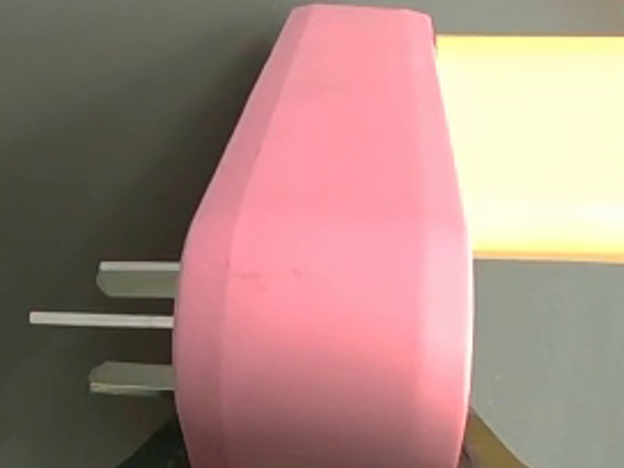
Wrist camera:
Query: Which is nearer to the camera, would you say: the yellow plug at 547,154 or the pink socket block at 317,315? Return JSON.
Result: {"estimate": "pink socket block"}
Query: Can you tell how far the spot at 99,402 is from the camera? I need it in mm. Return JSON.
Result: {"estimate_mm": 166}
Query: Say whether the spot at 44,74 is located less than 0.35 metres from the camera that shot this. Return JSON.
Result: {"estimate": true}
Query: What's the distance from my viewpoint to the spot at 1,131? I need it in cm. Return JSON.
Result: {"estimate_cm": 15.6}
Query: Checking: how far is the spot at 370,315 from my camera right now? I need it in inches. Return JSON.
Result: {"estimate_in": 3.6}
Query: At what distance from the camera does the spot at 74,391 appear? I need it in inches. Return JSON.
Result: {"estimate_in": 6.4}
